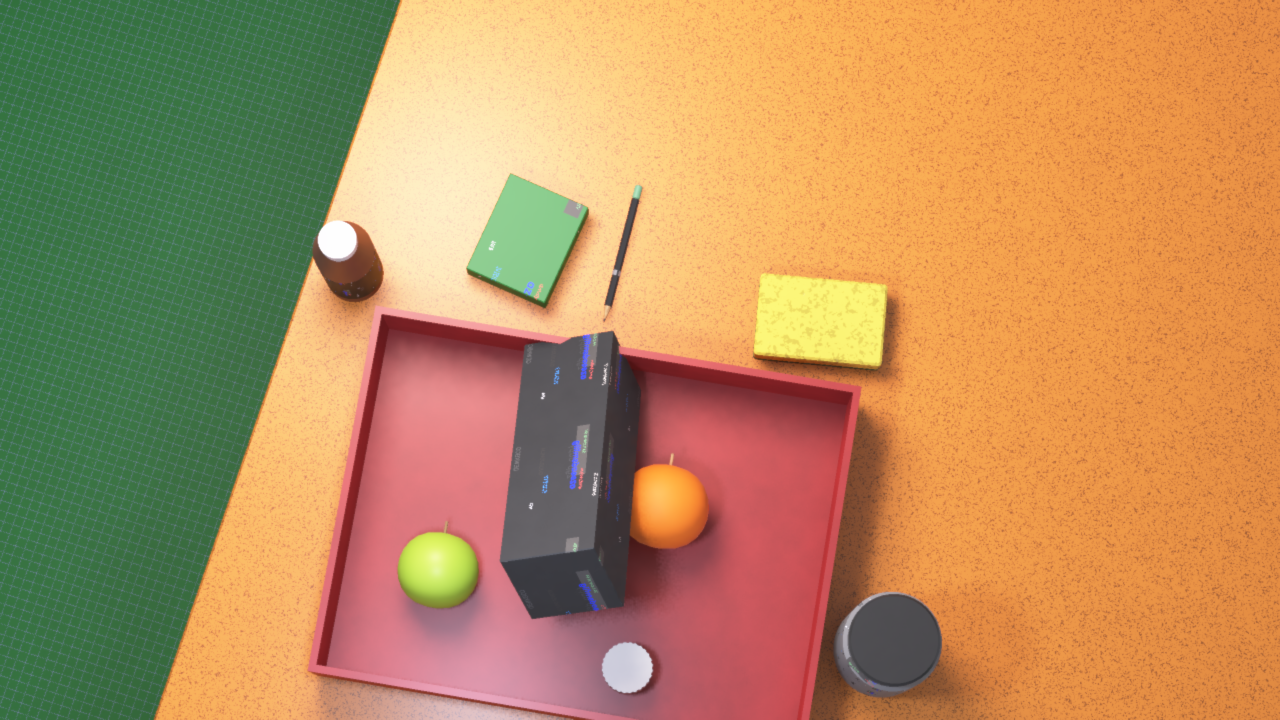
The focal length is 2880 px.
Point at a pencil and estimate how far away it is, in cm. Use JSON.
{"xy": [622, 250], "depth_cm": 241.6}
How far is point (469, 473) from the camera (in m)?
2.39
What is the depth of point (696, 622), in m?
2.37
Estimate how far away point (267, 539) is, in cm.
238.3
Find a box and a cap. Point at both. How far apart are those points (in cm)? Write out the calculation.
Box: pixel (527, 240), depth ≈ 239.5 cm
Cap: pixel (627, 668), depth ≈ 233.4 cm
Gap in the image plane ≈ 36.0 cm
Depth gap = 239.5 − 233.4 = 6.1 cm
Distance = √(gap in the image plane² + depth gap²) = √(36.0² + 6.1²) = 36.5 cm
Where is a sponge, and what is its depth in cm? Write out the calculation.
Pixel: (820, 322)
Opposite edges: (756, 316), (883, 327)
Span in the image = √((883 − 756)² + (327 − 316)²) = 127 px
Actual span ≈ 10.6 cm
Depth = focal length × actual span ÷ span in the image = 2880 × 10.6 ÷ 127 = 240.4 cm
